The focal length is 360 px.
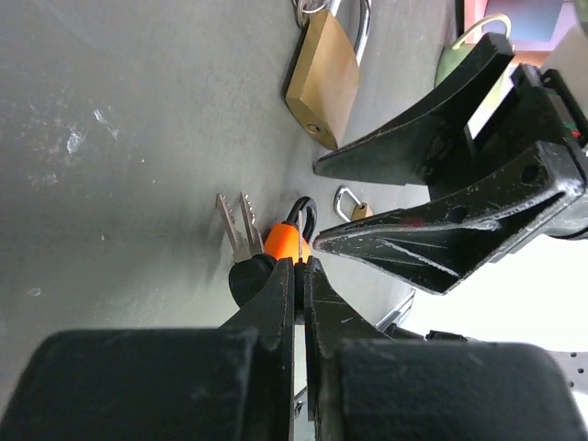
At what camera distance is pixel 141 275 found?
0.134 meters

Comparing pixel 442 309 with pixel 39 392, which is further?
pixel 442 309

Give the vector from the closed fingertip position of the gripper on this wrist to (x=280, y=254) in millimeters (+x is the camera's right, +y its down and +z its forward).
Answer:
(-10, -1, 41)

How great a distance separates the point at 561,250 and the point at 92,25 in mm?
926

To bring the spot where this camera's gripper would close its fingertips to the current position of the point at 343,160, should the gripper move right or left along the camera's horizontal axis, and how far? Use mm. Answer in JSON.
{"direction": "right", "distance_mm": 27}

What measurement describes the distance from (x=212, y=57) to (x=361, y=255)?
127 millimetres

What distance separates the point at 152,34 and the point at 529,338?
0.941 m

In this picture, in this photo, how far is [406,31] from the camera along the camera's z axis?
1.121 feet

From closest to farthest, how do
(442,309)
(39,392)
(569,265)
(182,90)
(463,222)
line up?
(39,392), (182,90), (463,222), (569,265), (442,309)

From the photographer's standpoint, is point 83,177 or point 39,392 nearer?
point 39,392

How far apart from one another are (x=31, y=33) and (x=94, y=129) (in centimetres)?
2.7

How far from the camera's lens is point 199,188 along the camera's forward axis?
0.150 meters

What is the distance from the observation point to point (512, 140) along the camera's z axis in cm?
16.9

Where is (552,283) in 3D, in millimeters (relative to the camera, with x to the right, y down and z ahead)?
(555, 136, 775)

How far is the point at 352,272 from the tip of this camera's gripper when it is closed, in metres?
0.240

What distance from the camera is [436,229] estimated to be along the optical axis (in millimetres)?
163

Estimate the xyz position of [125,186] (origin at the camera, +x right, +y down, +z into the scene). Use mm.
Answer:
(-58, -11, 119)

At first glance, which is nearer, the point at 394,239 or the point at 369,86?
the point at 394,239

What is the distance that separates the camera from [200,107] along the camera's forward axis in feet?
0.455

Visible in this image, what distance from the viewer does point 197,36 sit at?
5.06 inches

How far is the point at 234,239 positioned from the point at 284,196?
0.058m

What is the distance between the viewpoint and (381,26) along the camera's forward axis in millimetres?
283

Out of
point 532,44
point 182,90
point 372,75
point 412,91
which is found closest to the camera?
point 182,90

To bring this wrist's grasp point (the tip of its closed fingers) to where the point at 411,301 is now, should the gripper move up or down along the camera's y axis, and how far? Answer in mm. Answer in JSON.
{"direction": "down", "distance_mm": 184}

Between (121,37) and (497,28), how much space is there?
0.673 meters

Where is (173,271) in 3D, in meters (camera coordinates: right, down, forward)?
(-0.052, 0.021, 0.148)

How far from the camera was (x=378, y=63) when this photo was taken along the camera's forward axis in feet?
0.976
